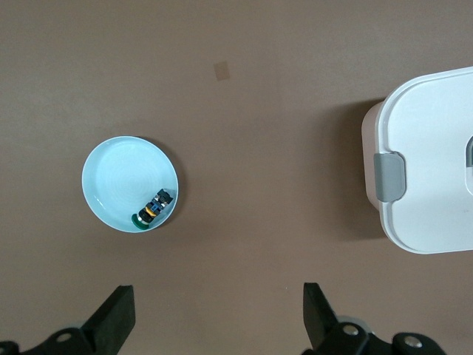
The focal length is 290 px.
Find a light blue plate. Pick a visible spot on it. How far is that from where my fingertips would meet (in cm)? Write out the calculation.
Where the fingertips would meet: at (220, 289), depth ≈ 16.4 cm
Light blue plate: at (127, 169), depth ≈ 54.2 cm
Forward = object depth − fingertip depth = 54.2 − 16.4 = 37.8 cm
Right of the fingertips ≈ -20.1 cm
Down from the fingertips ≈ -8.3 cm
Distance = √(forward² + right² + down²) = √(37.8² + (-20.1)² + (-8.3)²) = 43.6 cm
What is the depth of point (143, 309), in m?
0.605
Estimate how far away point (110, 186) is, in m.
0.551
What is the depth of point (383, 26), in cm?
46.8
